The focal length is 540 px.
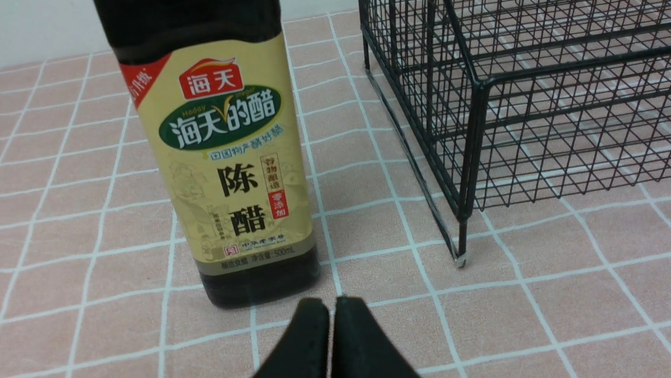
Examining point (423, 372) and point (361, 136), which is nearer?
point (423, 372)

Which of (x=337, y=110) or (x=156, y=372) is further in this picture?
(x=337, y=110)

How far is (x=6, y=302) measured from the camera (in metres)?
0.302

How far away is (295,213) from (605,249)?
17.6 cm

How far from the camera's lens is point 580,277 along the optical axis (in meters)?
0.287

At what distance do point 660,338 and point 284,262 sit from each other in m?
0.182

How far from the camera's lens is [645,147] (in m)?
0.367

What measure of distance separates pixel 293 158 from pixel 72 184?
0.230 meters

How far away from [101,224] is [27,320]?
0.078 metres

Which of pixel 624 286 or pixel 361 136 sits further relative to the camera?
pixel 361 136

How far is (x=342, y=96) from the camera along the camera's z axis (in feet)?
1.482

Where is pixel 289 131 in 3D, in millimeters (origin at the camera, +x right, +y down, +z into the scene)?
(-19, -24, 223)

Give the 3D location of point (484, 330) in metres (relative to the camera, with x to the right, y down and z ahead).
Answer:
(0.073, 0.070, 0.265)

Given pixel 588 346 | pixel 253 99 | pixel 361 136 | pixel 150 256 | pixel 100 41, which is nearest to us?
pixel 253 99

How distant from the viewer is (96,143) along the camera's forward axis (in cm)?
42.5

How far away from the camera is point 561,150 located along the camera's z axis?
370 mm

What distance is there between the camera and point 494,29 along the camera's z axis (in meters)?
0.508

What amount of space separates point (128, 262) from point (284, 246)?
11.6 centimetres

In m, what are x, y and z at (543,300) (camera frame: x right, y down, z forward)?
(0.106, 0.057, 0.278)

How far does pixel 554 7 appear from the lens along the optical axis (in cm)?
52.9

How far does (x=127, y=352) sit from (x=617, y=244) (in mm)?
269

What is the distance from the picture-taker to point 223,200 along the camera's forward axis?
233 millimetres

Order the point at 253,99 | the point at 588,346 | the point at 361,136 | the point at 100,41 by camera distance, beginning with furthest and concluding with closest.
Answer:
the point at 100,41 > the point at 361,136 > the point at 588,346 > the point at 253,99
